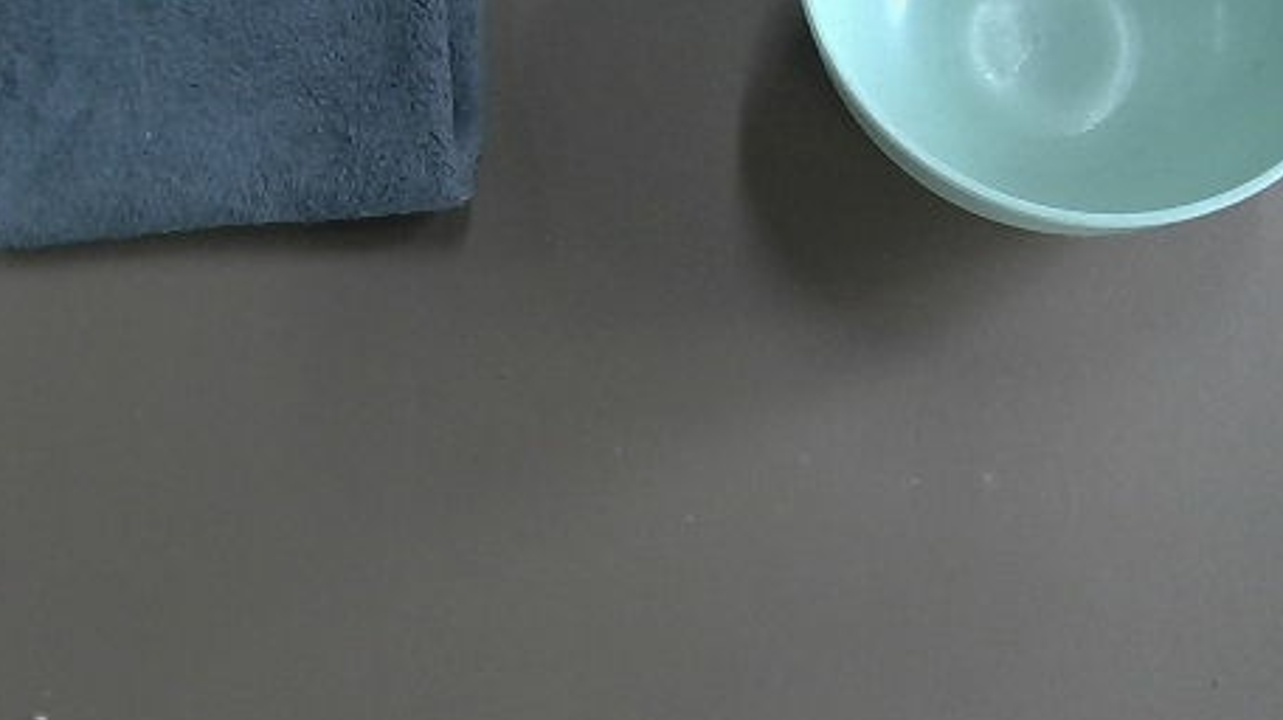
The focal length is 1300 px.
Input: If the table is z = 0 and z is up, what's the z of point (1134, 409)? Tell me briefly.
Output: Its height is 0.00 metres.
